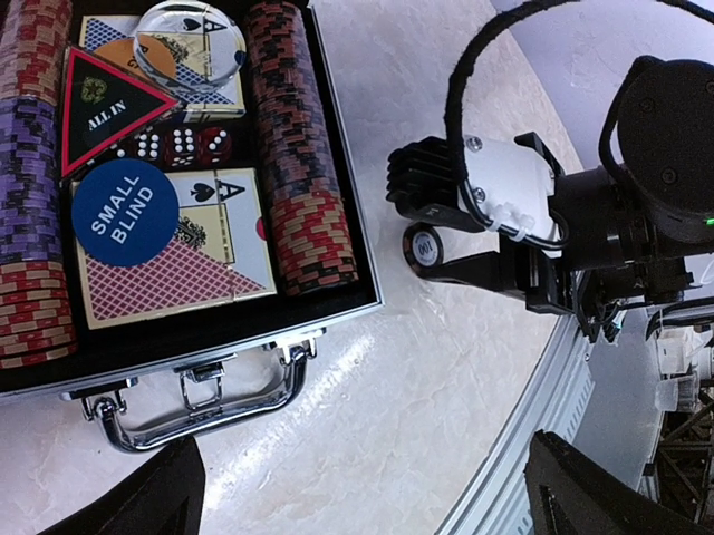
[request] Give the 3D distance separating the point at (557, 484) and the point at (384, 255). Round it. Reply in plain English.
[reply] The 3D distance between the point at (557, 484) and the point at (384, 255) comes to 20 cm.
[request] Give the 3D distance separating the point at (177, 147) and the point at (364, 470). Round it. Reply in plain English.
[reply] The 3D distance between the point at (177, 147) and the point at (364, 470) comes to 22 cm.
[request] Give the 3D distance separating the point at (509, 320) and the point at (437, 113). Round it. Reply in plain English.
[reply] The 3D distance between the point at (509, 320) and the point at (437, 113) comes to 20 cm.
[request] Less than 30 cm from the camera: is that where the point at (177, 147) is?
[reply] yes
[request] Farther one, the point at (384, 255) or the point at (557, 484)? Reply in plain English.
[reply] Of the two, the point at (384, 255) and the point at (557, 484), the farther is the point at (384, 255).
[request] Which is farther from the spot the photo was taken from, the point at (449, 297) or the point at (509, 320)? Reply in plain English.
[reply] Looking at the point at (449, 297) and the point at (509, 320), the one further back is the point at (509, 320).
